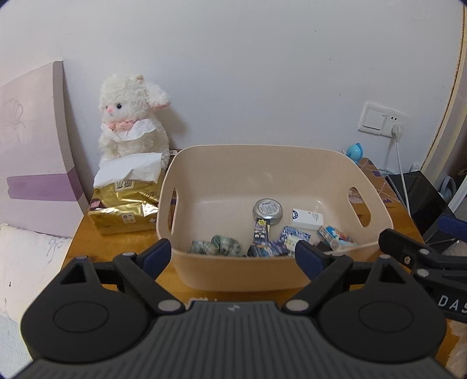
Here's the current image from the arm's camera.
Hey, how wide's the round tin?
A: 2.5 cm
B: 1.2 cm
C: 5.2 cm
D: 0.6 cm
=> C
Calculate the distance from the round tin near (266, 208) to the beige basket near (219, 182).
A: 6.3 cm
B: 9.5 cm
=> B
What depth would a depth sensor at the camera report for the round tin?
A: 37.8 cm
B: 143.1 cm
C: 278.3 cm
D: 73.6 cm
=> A
